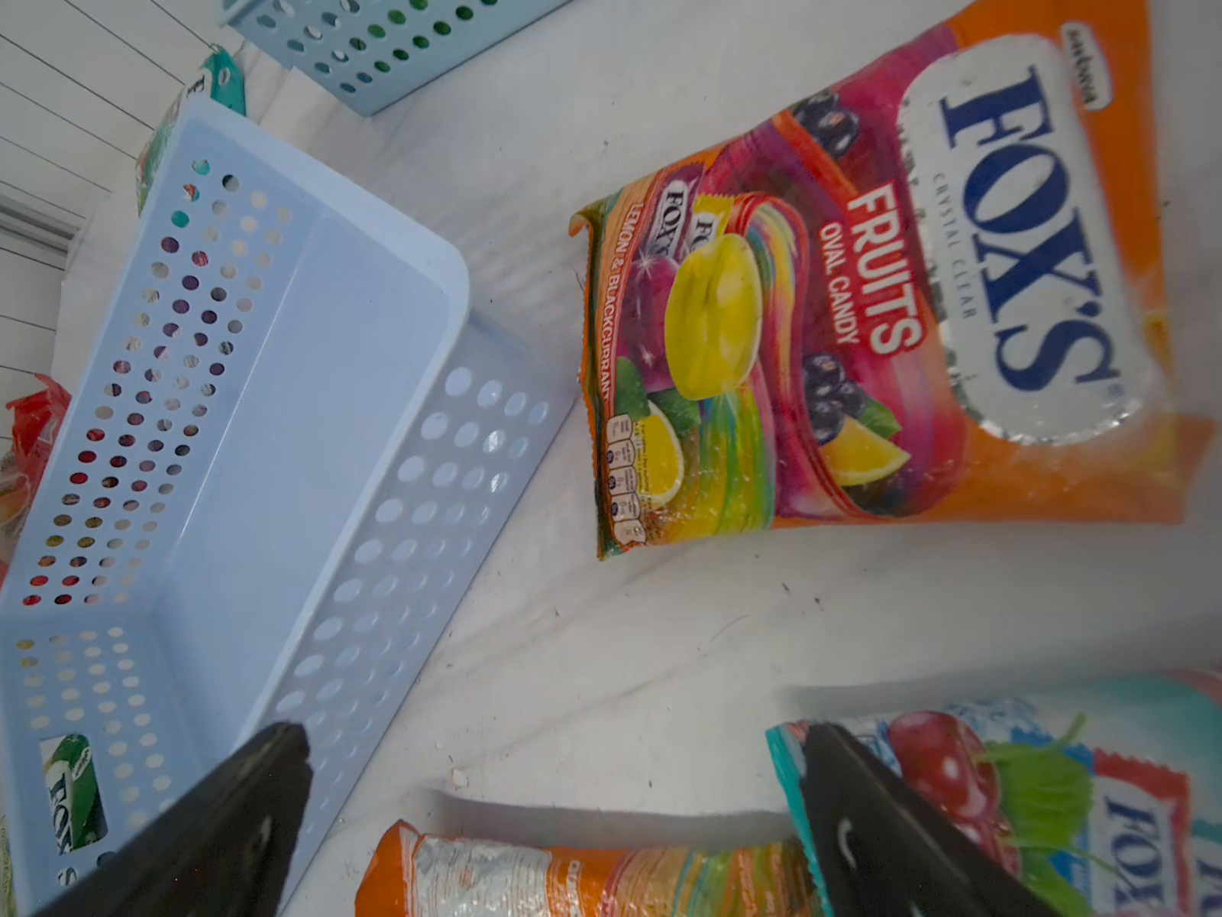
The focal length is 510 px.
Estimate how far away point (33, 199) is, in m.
0.63
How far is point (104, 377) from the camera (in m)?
0.30
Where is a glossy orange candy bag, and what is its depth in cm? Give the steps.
Position in the image: (877, 329)
Edges: (871, 65), (906, 520)
Size in pixels = sqrt((906 - 871)^2 + (520 - 65)^2) = 456 px
Actual size ≈ 12.3 cm
Distance = focal length * actual size / size in pixels = 510 * 12.3 / 456 = 13.8 cm
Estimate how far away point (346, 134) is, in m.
0.33
